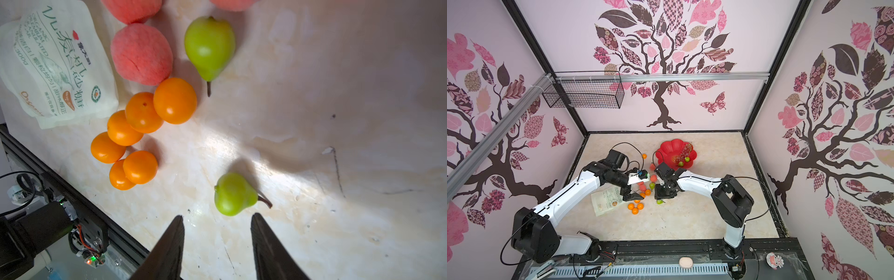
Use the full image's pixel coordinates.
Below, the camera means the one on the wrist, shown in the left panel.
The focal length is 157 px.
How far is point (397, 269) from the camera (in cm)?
10.4
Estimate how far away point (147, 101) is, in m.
0.127
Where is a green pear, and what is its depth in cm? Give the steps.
Position in the image: (233, 193)
Edge pixels: (224, 214), (251, 186)
Size in the image = √((251 - 224)² + (214 - 186)²) = 39 px
Real size ≈ 2.8 cm
Distance from the camera = focal length · real size / size in the image = 157 · 2.8 / 39 = 11.3 cm
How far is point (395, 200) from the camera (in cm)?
9.4
